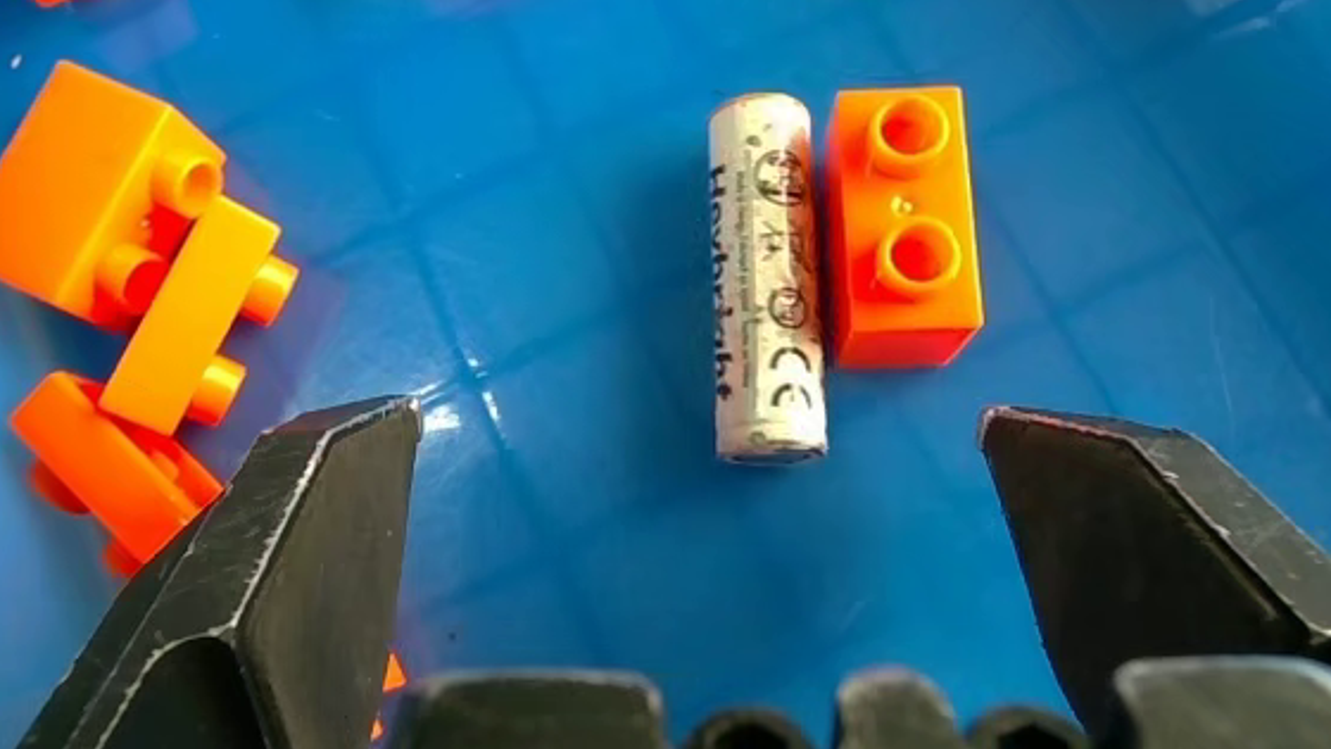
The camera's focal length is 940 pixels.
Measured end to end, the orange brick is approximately 3.6 cm.
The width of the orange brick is 1.8 cm.
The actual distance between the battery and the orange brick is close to 1.9 cm.
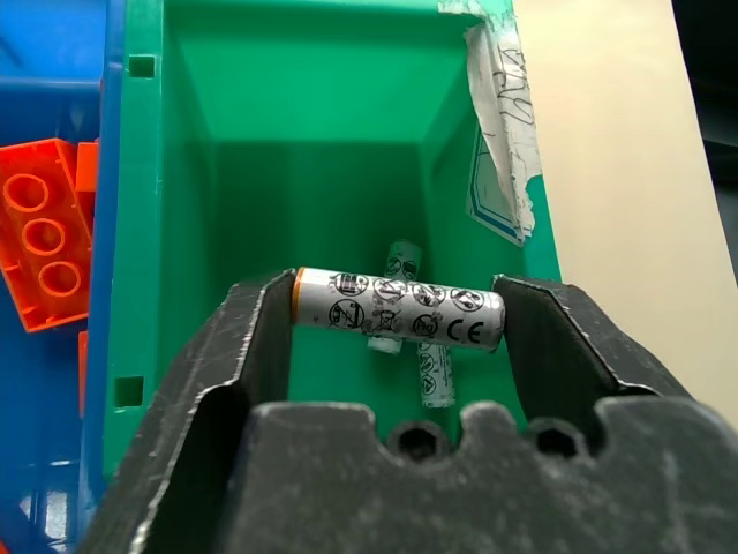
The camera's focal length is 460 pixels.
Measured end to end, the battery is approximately 4.8 cm.
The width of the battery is 1.3 cm.
